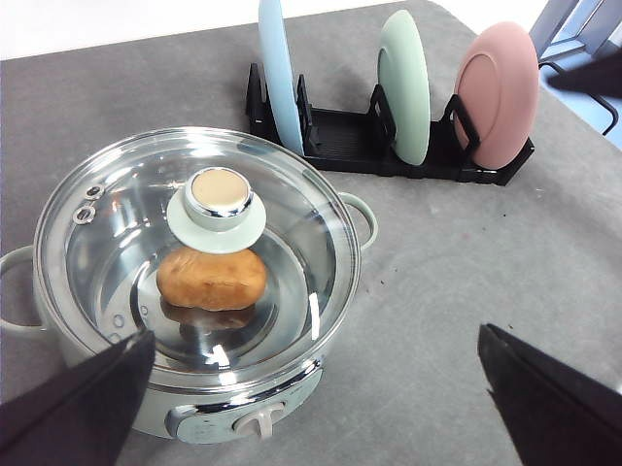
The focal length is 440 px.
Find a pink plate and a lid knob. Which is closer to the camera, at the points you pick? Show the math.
Pink plate: pixel (498, 77), depth ≈ 56.9 cm
Lid knob: pixel (217, 214), depth ≈ 29.8 cm
Comparison: 29.8 < 56.9
Closer to the camera: lid knob
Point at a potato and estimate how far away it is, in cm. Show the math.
Location: (195, 279)
Edge pixels: (156, 277), (265, 280)
Size in the image = sqrt((265 - 156)^2 + (280 - 277)^2) = 109 px
Real size ≈ 9.3 cm
Distance = focal length * real size / size in the image = 440 * 9.3 / 109 = 37.5 cm
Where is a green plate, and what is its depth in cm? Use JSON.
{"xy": [402, 72], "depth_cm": 50.8}
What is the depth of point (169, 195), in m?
0.419
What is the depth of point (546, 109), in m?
0.882
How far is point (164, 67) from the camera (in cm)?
68.1
